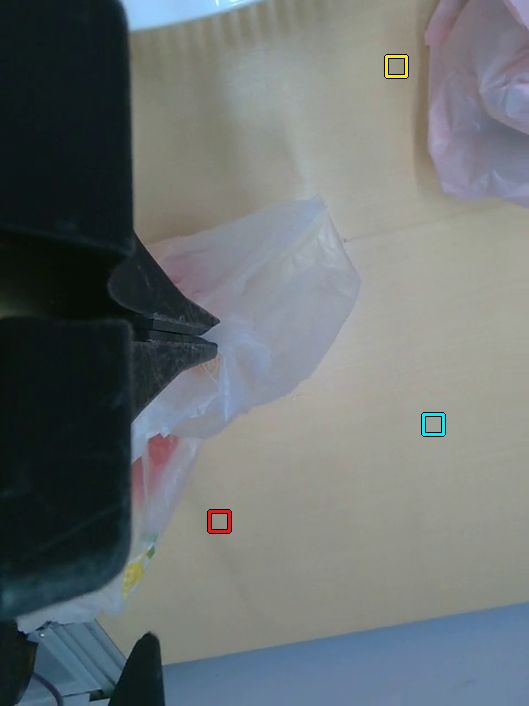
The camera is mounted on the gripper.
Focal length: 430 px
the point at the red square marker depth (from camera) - 489 millimetres
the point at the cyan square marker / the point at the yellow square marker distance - 318 millimetres
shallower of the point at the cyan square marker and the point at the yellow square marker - the point at the yellow square marker
